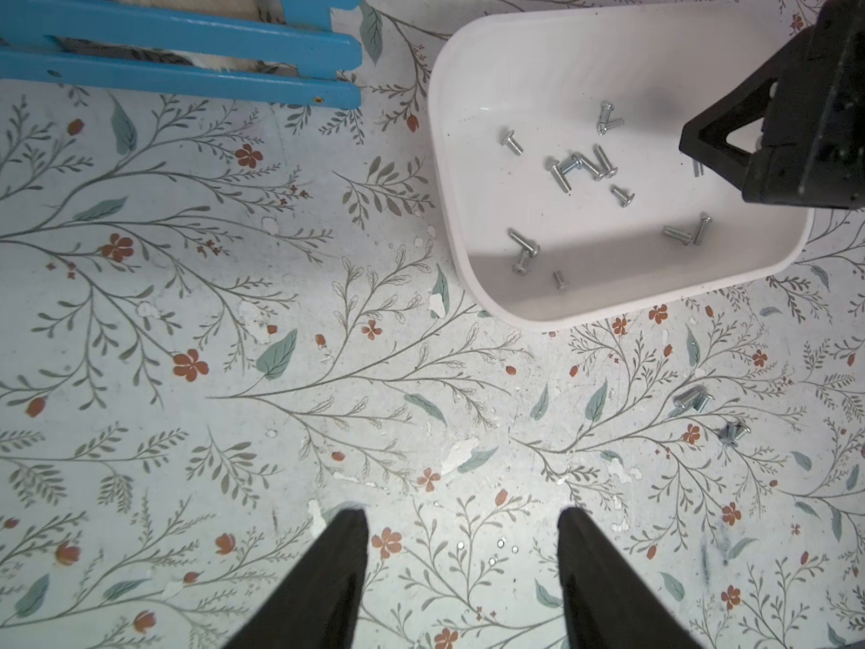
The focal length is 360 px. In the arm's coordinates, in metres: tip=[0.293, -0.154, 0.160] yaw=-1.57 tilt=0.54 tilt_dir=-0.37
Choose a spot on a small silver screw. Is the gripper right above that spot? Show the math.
Small silver screw: at (704, 217)
Where the gripper would land: (423, 408)
Gap right in the image: about 0.228 m
Gap up in the image: about 0.136 m
Image right, in the arm's axes = (cos(yaw), sin(yaw)) = (cos(-1.57), sin(-1.57)) = (0.001, -1.000)
Image up, in the arm's axes = (-sin(yaw), cos(yaw)) = (1.000, 0.001)
Move = gap right * image right + gap up * image up = 0.228 * (0.001, -1.000) + 0.136 * (1.000, 0.001) = (0.136, -0.228) m
Goal = tip + move = (0.293, -0.154) + (0.136, -0.228) = (0.429, -0.382) m
Length of the move = sqrt(0.136^2 + (-0.228)^2) = 0.265 m
Lined up (within 0.02 m)? 0.265 >= 0.02, so no
